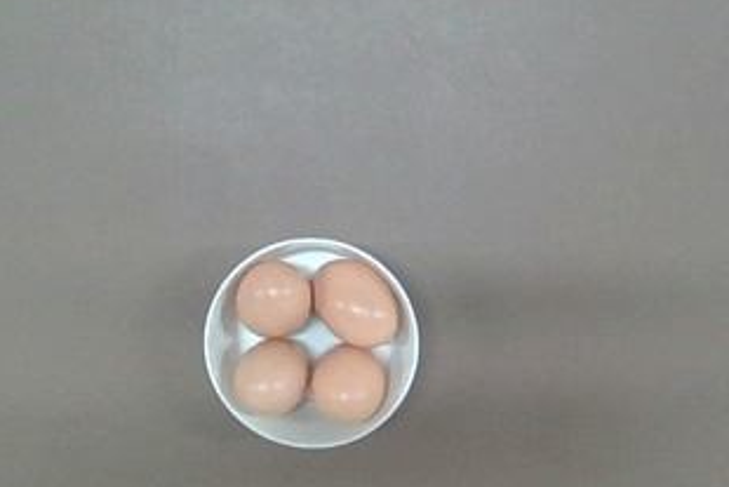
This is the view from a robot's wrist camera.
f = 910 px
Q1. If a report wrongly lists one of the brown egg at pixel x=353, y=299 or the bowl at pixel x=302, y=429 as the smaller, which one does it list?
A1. The bowl

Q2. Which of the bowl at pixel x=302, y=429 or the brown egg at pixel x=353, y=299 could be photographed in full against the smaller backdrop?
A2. The brown egg

